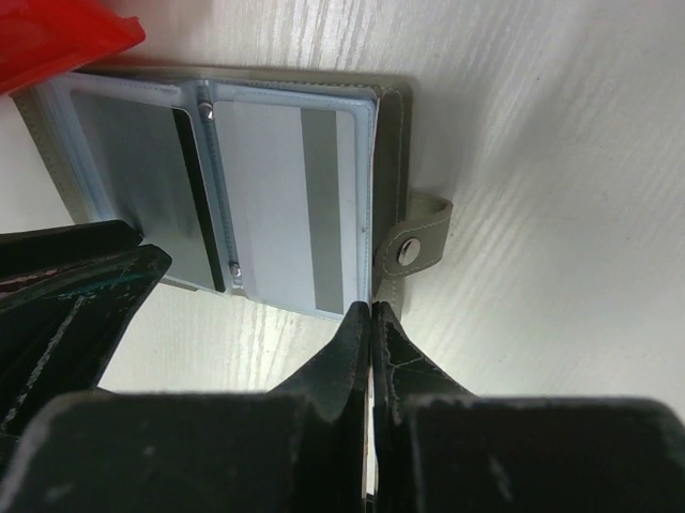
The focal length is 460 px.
<question>How far apart are the point at <544, 363> and the point at <72, 98> in real space, point to point?
(A) 220mm
(B) 409mm</question>
<answer>A</answer>
<question>Find how much deeper the point at <3, 182> is than the point at <72, 98> in this image.
(A) 95mm
(B) 30mm
(C) 53mm
(D) 17mm</question>
<answer>C</answer>
<question>I'm wondering how far the point at <414, 261> is from the point at <30, 247>.
(A) 84mm
(B) 145mm</question>
<answer>B</answer>
